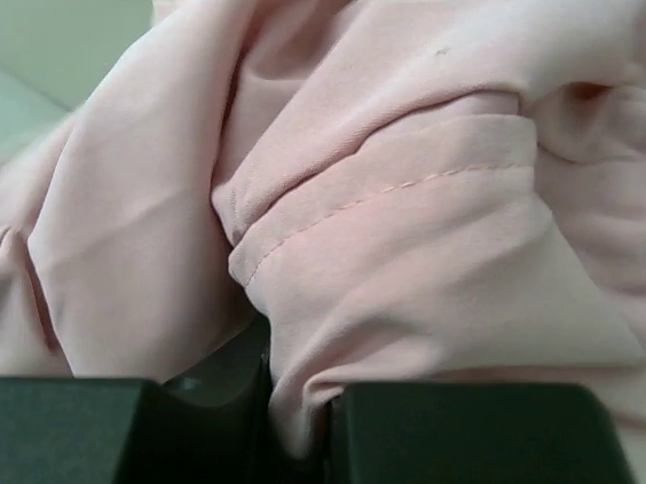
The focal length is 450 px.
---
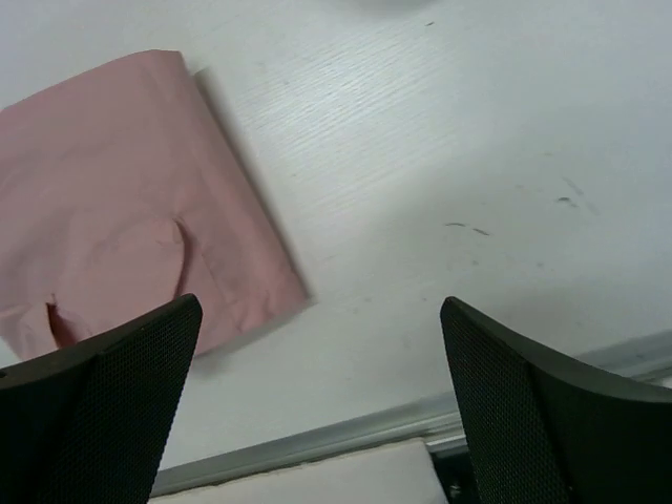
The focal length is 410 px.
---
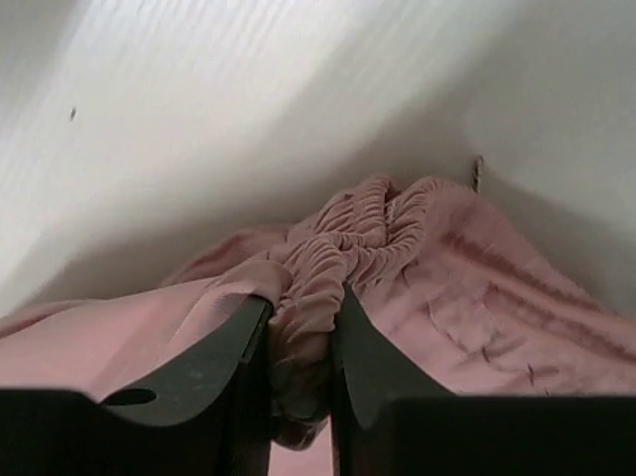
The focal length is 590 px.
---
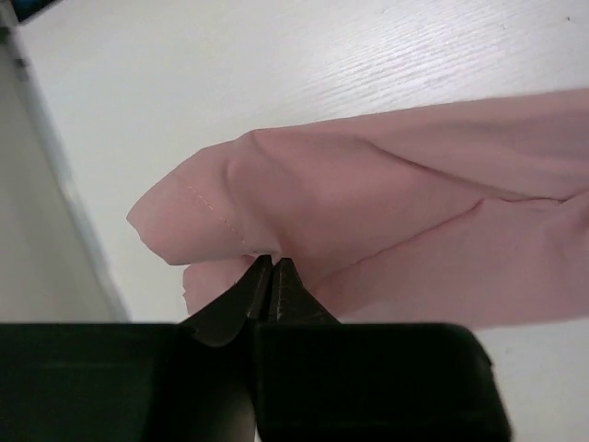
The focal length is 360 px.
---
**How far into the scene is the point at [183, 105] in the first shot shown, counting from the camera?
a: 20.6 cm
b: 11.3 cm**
b

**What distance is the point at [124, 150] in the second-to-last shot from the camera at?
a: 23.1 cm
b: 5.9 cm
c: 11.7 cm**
a

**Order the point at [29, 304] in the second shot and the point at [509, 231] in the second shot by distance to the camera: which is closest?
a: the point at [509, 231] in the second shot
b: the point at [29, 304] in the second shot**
a

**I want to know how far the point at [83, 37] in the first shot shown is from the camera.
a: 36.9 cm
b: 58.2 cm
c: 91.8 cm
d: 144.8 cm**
b

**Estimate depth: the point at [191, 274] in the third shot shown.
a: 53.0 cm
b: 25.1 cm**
b

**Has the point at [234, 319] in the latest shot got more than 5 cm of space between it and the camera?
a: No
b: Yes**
b

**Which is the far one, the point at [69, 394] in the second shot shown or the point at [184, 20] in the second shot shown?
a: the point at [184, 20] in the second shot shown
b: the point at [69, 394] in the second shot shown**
a

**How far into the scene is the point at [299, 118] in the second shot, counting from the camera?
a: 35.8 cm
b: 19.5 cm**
a

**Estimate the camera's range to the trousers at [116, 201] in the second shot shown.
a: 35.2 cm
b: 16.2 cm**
a

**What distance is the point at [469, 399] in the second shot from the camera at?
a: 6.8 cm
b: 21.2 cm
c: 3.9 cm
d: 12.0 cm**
d

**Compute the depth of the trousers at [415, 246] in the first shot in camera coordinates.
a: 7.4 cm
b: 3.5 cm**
a

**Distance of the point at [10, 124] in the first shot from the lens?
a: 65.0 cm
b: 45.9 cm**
a

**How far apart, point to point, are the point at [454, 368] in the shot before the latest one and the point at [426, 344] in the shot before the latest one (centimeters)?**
1.8 cm

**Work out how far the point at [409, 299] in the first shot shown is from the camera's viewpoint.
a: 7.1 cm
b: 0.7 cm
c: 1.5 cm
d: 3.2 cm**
a

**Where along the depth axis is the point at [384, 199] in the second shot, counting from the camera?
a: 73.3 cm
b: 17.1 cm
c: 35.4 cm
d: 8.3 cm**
c

